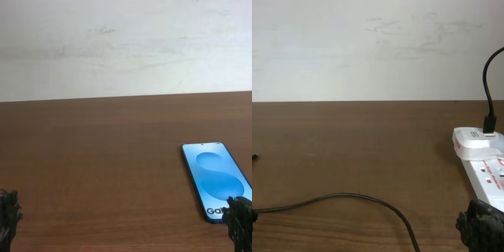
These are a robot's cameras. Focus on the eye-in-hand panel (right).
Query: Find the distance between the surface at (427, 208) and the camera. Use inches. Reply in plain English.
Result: The surface at (427, 208) lies at roughly 12.2 inches from the camera.
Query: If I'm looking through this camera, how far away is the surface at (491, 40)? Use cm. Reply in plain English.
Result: The range from the camera to the surface at (491, 40) is 55.2 centimeters.
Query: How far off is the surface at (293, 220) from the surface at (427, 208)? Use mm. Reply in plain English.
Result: distance from the surface at (427, 208) to the surface at (293, 220) is roughly 179 millimeters
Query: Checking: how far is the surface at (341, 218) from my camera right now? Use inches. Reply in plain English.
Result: Relative to the camera, the surface at (341, 218) sits at a depth of 11.5 inches.
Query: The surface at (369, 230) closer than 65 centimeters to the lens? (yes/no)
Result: yes
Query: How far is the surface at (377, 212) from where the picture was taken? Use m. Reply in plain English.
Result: The camera sees the surface at (377, 212) at a depth of 0.303 meters.
